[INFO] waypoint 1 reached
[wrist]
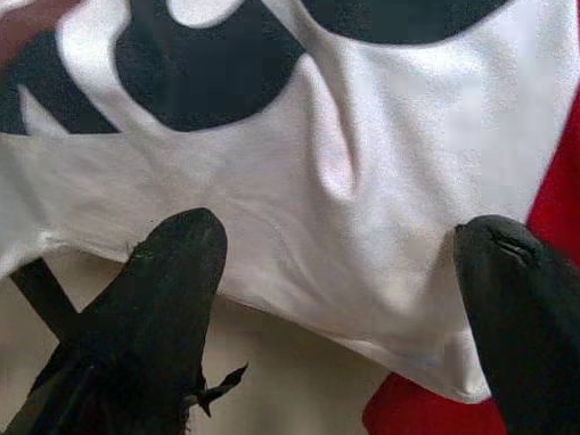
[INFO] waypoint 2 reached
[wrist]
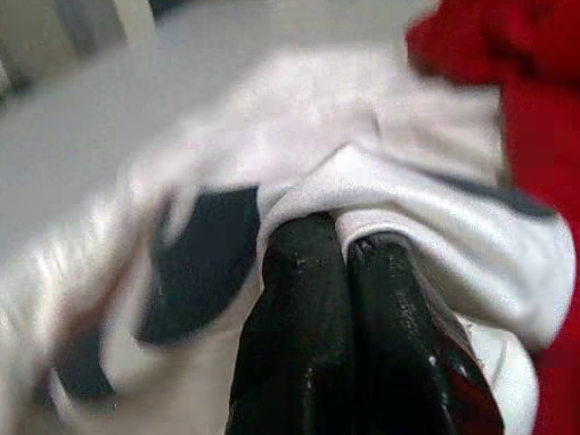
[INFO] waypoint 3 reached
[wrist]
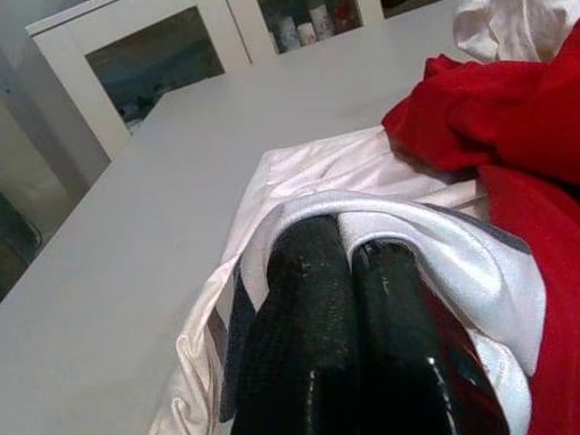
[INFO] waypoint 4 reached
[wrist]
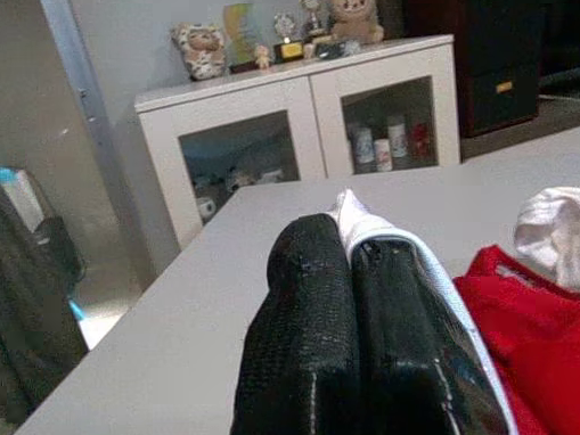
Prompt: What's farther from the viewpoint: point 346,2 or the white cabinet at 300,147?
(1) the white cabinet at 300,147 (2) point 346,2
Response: (2) point 346,2

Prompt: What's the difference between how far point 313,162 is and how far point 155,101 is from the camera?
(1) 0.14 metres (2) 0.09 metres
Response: (1) 0.14 metres

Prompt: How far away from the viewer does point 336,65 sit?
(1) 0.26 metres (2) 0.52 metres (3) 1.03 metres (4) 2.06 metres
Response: (3) 1.03 metres

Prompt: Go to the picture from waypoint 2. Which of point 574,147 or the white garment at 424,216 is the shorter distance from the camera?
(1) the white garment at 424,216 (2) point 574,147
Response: (1) the white garment at 424,216

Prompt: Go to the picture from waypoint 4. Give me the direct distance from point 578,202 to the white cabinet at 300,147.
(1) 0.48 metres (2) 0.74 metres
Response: (2) 0.74 metres

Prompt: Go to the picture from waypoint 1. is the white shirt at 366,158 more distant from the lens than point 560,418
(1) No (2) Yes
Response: (2) Yes

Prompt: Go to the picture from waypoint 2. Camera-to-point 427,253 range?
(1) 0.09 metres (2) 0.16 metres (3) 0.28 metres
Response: (1) 0.09 metres

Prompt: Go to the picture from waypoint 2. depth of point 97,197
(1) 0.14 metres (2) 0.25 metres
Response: (2) 0.25 metres

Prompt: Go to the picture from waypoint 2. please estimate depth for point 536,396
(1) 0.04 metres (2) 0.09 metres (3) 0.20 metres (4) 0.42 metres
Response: (2) 0.09 metres

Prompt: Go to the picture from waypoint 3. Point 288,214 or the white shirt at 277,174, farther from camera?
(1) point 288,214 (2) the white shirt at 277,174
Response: (2) the white shirt at 277,174

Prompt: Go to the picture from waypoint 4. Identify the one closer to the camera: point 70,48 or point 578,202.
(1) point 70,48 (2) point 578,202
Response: (2) point 578,202

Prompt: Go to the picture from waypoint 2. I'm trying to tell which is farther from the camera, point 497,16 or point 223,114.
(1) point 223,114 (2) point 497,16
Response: (1) point 223,114

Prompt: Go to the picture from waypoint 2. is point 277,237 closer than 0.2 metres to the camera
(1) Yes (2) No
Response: (1) Yes

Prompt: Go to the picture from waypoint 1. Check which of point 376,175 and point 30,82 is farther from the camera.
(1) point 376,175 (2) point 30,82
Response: (2) point 30,82

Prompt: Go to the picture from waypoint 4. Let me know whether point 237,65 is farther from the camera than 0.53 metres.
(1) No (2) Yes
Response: (2) Yes

